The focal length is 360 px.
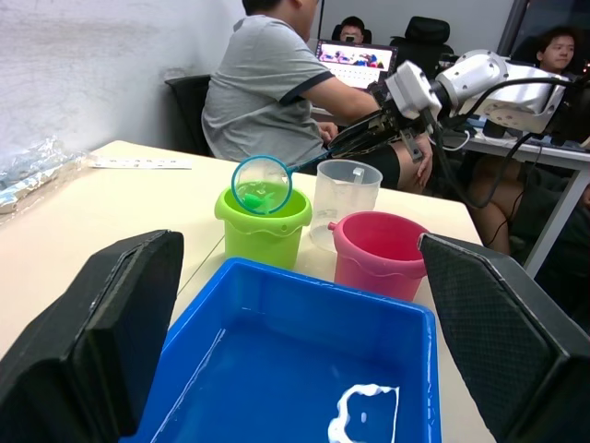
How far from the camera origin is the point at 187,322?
0.940 ft

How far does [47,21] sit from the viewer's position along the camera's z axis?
2.287 feet

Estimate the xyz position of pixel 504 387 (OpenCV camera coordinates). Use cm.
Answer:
(4.0, 3.1, 6.6)

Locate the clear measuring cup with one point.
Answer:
(348,198)

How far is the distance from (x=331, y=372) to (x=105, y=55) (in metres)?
0.890

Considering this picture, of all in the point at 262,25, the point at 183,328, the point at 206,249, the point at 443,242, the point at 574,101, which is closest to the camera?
the point at 443,242

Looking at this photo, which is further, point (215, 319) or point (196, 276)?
point (196, 276)

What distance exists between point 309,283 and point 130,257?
0.272m

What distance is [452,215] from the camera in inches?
26.68

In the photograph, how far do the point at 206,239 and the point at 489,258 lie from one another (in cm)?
48.3

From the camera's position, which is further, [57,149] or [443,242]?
[57,149]

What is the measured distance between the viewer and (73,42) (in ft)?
2.499

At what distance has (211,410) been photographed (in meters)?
0.283

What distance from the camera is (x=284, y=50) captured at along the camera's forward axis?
0.969 metres

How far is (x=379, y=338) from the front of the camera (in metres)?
0.331

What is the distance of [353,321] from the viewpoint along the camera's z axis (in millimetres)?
334

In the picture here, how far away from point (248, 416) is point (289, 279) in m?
0.119

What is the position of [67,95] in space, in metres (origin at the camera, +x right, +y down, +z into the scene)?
(-0.472, -0.264, 0.763)
